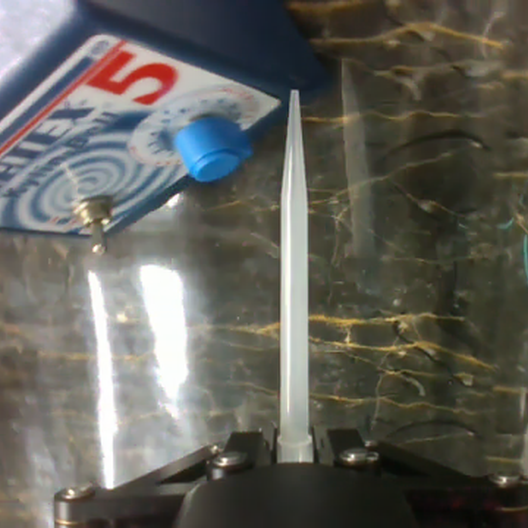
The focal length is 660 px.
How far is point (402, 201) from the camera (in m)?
0.300
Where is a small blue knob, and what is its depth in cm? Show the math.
Position in the image: (210, 141)
Endpoints: (198, 119), (229, 174)
Span in the image = sqrt((229 - 198)^2 + (174 - 119)^2) = 63 px
Physical span ≈ 2.2 cm
Depth = focal length * physical span / span in the image = 660 * 2.2 / 63 = 23.0 cm
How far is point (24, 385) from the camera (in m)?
0.407
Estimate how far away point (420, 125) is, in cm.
28.5
